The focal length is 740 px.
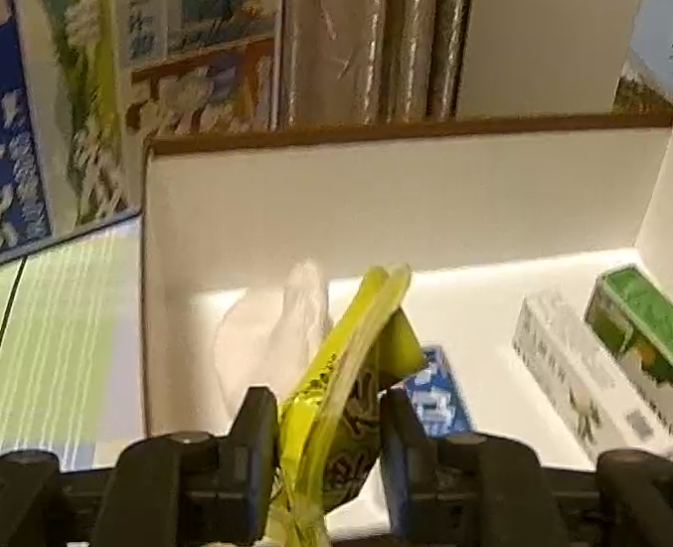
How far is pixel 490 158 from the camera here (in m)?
0.437

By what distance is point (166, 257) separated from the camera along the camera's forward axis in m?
0.437

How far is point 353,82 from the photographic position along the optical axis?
1496 millimetres

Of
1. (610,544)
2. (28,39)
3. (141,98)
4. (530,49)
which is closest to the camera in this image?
(610,544)

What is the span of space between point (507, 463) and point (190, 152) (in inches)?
12.97

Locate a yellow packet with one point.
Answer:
(340, 390)

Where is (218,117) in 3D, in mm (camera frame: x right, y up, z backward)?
(-84, 109, -511)

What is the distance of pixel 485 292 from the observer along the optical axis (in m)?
0.481

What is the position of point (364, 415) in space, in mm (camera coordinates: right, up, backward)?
(6, -28, -147)

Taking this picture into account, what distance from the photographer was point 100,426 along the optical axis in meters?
0.384

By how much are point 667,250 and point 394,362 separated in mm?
393

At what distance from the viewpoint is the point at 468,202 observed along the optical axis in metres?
0.457

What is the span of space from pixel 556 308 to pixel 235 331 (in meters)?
0.182

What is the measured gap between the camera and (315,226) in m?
0.445

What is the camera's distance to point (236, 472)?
0.336 feet

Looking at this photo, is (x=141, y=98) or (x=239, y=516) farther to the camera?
(x=141, y=98)

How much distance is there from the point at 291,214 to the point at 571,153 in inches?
7.07

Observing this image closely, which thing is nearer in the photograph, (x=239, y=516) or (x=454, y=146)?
(x=239, y=516)
